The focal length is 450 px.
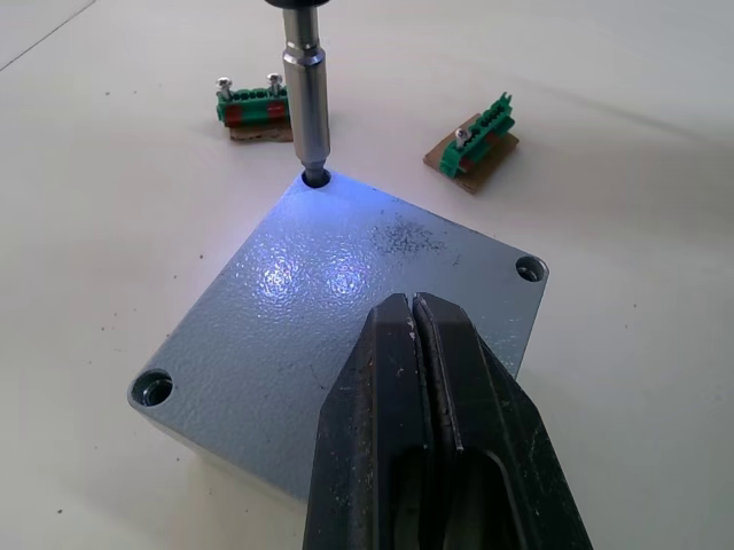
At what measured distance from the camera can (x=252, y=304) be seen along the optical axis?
0.331ft

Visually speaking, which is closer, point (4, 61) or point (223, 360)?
point (223, 360)

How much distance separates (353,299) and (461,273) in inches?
1.08

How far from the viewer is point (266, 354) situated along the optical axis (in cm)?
9.5

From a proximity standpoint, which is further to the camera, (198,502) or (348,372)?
(198,502)

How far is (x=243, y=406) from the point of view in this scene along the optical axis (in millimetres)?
89

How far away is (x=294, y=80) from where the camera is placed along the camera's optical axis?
3.74 inches

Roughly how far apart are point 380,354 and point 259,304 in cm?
3.9

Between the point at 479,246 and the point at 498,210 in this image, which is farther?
the point at 498,210

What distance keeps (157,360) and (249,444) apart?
0.03m

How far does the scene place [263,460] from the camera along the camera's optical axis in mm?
84

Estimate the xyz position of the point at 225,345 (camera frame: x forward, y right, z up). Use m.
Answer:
(0.095, -0.030, -0.015)

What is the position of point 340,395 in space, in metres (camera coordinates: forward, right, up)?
(0.071, -0.004, -0.019)

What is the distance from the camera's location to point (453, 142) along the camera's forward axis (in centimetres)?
18.9

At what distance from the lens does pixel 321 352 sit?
0.316ft

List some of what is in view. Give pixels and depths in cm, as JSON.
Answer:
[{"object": "lid", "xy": [344, 308], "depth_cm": 10.3}]

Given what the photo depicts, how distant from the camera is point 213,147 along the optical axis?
19.7 cm

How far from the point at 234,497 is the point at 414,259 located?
84 mm
